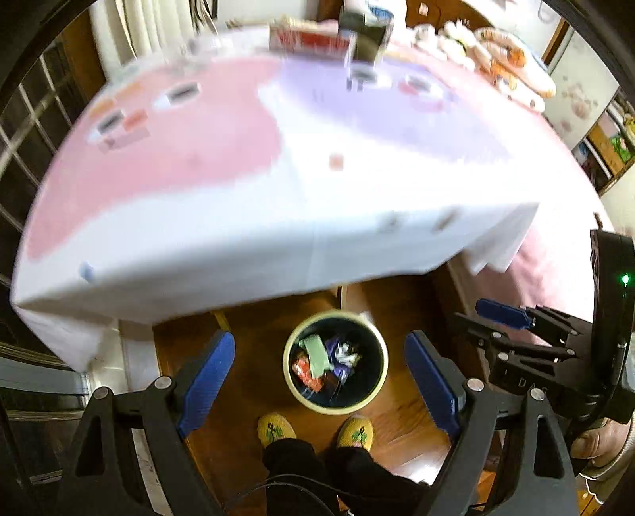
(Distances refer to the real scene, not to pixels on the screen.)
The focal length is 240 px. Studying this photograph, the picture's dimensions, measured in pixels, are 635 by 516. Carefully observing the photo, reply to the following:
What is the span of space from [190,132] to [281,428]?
28.72 inches

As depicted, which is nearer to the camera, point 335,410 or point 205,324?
point 335,410

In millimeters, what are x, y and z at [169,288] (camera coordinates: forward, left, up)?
(158, 109, -15)

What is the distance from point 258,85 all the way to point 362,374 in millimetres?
650

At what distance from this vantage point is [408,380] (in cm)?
73.8

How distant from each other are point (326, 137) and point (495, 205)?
183 mm

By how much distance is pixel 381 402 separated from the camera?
2.301ft

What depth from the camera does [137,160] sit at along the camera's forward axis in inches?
6.45

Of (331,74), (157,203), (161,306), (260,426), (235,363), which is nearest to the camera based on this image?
(157,203)

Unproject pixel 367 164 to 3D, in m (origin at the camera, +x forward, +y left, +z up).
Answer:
(0.182, -0.042, 0.083)

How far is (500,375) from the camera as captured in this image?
100mm

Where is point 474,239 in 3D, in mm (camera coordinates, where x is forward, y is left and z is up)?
(269, -206, 36)

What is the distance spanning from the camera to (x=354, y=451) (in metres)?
0.558

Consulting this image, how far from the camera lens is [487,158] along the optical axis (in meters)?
0.221

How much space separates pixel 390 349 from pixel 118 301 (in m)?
0.786

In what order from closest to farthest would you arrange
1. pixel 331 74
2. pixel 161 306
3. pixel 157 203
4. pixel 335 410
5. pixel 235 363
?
pixel 157 203 < pixel 161 306 < pixel 331 74 < pixel 335 410 < pixel 235 363

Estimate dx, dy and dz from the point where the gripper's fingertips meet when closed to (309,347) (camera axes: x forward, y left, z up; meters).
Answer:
(0.498, 0.018, -0.179)

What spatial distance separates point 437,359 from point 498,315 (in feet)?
0.481

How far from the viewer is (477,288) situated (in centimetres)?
49.6

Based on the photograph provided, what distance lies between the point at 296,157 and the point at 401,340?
76.5 cm

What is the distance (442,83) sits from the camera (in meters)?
0.304

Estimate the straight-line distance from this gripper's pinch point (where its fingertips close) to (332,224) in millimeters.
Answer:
70

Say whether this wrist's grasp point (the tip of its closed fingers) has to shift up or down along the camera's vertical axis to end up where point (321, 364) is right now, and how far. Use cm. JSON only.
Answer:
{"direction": "down", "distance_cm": 21.9}

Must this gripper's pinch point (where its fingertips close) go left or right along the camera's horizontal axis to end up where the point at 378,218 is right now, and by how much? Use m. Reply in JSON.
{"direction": "right", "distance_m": 0.045}

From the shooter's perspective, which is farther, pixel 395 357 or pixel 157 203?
pixel 395 357

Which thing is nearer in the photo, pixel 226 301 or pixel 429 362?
pixel 429 362

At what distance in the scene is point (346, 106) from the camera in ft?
0.708
